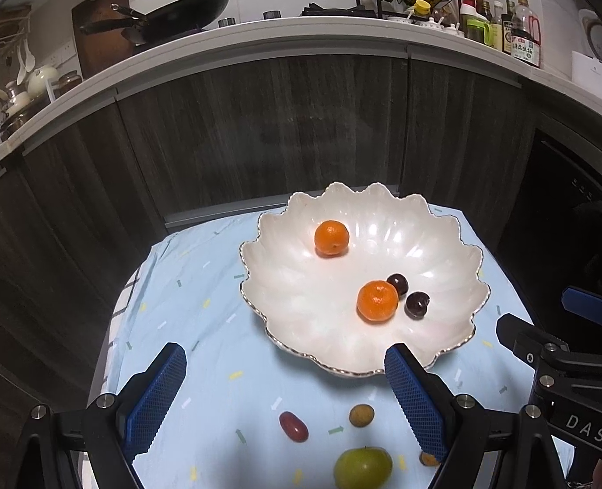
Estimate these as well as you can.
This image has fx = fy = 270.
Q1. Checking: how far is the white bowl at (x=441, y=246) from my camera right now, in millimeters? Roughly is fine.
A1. 333 mm.

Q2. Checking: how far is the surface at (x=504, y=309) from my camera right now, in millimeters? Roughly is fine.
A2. 278 mm.

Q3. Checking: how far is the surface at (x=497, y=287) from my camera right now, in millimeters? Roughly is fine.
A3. 305 mm.

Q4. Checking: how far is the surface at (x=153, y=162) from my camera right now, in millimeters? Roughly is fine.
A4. 511 mm.

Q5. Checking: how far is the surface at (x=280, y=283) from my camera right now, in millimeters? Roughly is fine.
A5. 329 mm.

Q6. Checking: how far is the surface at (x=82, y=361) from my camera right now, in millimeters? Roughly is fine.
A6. 576 mm.

